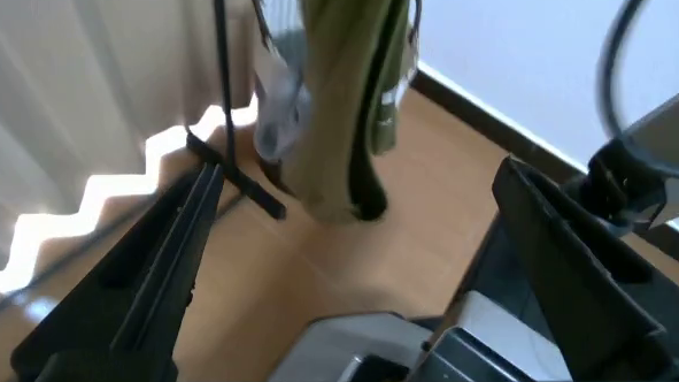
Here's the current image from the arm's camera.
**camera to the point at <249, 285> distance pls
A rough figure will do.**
36 inches

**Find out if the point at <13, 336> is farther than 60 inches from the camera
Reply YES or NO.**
NO

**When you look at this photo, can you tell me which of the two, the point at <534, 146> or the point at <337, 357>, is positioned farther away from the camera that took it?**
the point at <534, 146>

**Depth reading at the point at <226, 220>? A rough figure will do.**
40 inches

